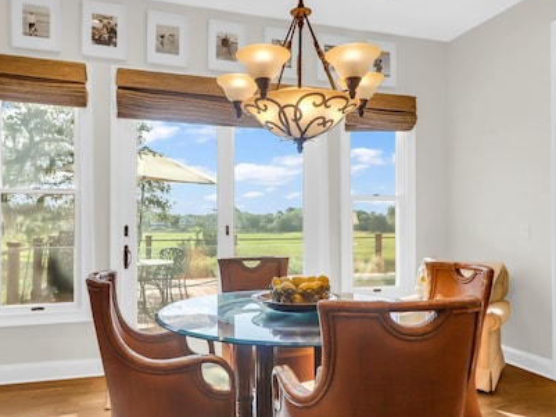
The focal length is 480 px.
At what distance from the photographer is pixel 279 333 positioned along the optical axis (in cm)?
180

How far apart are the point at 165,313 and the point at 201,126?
2.16 meters

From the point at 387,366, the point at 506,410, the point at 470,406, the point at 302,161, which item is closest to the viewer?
the point at 387,366

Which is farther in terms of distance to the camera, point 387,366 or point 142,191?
point 142,191

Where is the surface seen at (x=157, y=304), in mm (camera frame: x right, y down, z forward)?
(-992, 787, 3842)

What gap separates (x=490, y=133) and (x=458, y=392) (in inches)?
135

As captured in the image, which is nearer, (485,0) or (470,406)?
(470,406)

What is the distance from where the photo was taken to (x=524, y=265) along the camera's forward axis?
3882 mm

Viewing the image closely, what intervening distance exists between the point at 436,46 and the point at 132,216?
10.8ft

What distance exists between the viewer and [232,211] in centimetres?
405

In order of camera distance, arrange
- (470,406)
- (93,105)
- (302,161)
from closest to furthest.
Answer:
(470,406) → (93,105) → (302,161)

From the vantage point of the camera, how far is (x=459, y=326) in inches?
51.3

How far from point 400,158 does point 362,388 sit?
370 centimetres

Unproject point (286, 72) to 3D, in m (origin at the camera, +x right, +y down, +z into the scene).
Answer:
(0.07, -1.16, 4.17)

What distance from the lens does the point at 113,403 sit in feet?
5.86

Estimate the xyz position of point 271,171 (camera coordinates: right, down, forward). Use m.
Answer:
(-0.07, -0.32, 4.20)

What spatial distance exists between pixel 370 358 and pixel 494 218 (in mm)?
3394

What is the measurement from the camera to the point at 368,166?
4.56m

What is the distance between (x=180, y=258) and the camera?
12.9ft

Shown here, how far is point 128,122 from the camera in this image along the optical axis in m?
3.75

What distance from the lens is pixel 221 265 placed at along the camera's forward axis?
321 centimetres

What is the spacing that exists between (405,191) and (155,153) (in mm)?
2383

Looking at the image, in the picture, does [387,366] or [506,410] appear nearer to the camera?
[387,366]
